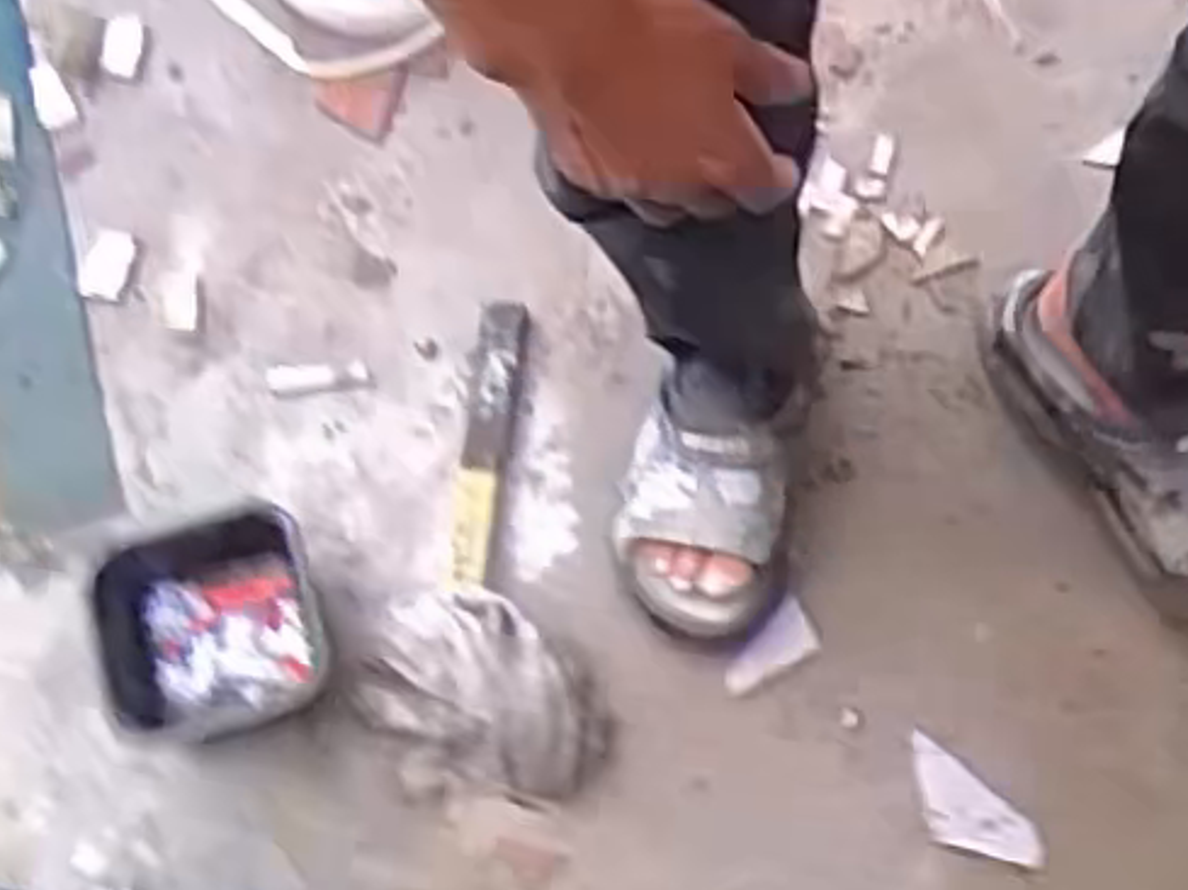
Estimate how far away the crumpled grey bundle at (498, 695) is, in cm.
108.5
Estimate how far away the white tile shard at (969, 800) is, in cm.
107.1
